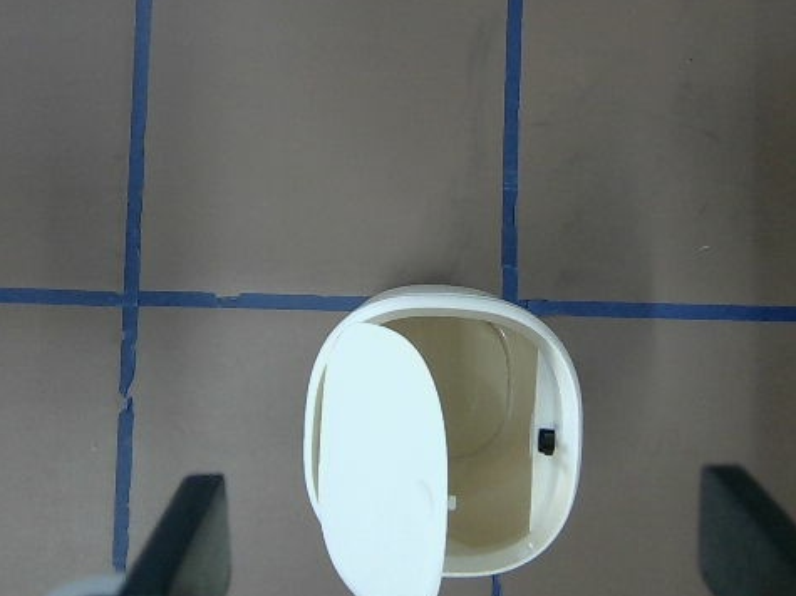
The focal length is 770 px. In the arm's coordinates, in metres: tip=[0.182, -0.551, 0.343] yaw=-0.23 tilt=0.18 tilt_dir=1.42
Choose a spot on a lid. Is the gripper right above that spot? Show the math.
Lid: pixel (384, 499)
Where the gripper would land: (430, 343)
Gap right in the picture: about -0.025 m
Gap up in the picture: about -0.063 m
Picture right, in the arm's axes = (cos(yaw), sin(yaw)) = (cos(-0.23), sin(-0.23)) = (0.974, -0.228)
Picture up, in the arm's axes = (-sin(yaw), cos(yaw)) = (0.228, 0.974)
Move = gap right * picture right + gap up * picture up = -0.025 * (0.974, -0.228) + (-0.063) * (0.228, 0.974) = (-0.039, -0.056) m
Target = tip + move = (0.182, -0.551) + (-0.039, -0.056) = (0.143, -0.607) m
Length of the move = sqrt((-0.039)^2 + (-0.056)^2) = 0.068 m
Lined up (within 0.02 m)? 0.068 >= 0.02, so no
